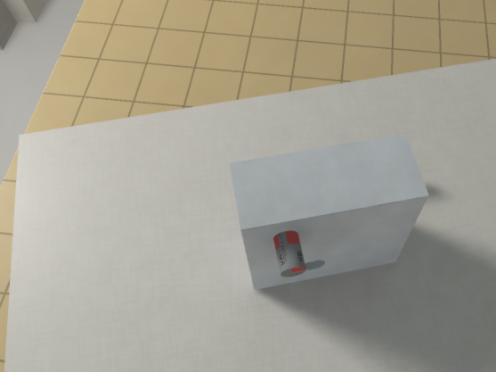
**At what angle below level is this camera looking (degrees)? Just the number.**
60

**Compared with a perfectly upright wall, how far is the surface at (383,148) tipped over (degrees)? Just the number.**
90

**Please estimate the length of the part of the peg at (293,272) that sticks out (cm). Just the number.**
2

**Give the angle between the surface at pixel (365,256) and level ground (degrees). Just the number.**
90

